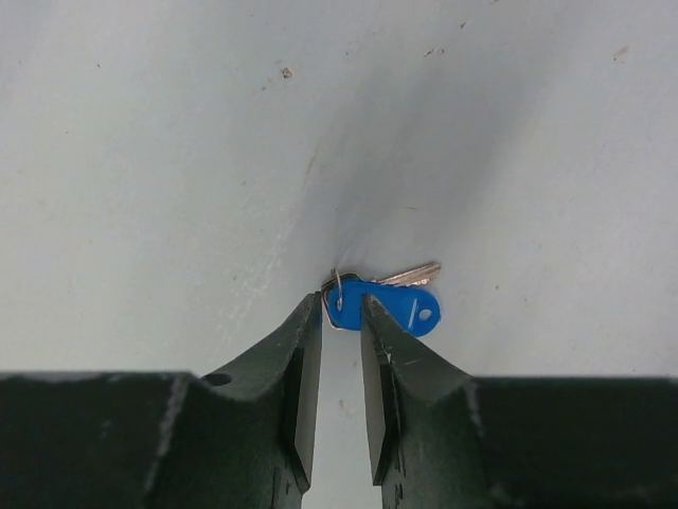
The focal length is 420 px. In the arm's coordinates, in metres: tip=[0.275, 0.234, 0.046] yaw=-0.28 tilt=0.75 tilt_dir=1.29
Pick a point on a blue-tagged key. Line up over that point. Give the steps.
Blue-tagged key: pixel (413, 306)
Where the gripper would land: (342, 286)
Error right in the picture ≈ 0.031 m
Error up in the picture ≈ -0.009 m
Picture right, in the arm's axes = (cos(yaw), sin(yaw)) = (cos(-0.28), sin(-0.28)) = (0.961, -0.276)
Picture up, in the arm's axes = (-sin(yaw), cos(yaw)) = (0.276, 0.961)
Move = error right × picture right + error up × picture up = 0.031 × (0.961, -0.276) + (-0.009) × (0.276, 0.961) = (0.027, -0.017) m
New position = tip + move = (0.275, 0.234) + (0.027, -0.017) = (0.302, 0.217) m
Length of the move = √(0.027² + (-0.017)²) = 0.032 m
Lined up before moving (within 0.02 m)? 0.032 ≥ 0.02, so no
